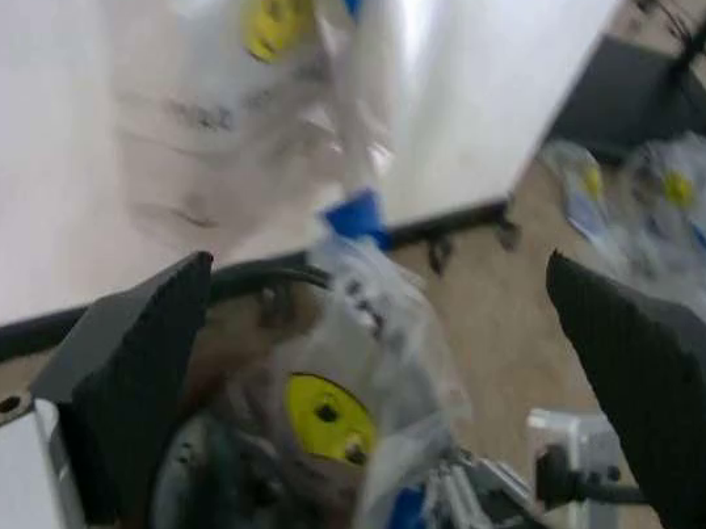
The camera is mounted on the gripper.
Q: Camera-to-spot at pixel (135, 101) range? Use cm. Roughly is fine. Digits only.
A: 32
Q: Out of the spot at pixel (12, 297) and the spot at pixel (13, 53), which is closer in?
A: spot at pixel (13, 53)
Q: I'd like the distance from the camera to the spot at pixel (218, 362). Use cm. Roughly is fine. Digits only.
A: 60
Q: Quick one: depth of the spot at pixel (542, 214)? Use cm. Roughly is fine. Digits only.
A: 95
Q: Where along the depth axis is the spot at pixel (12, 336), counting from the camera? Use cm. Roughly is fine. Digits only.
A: 49
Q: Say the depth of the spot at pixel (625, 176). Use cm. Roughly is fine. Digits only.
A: 104
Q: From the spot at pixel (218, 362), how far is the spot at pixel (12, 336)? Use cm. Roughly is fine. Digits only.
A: 24
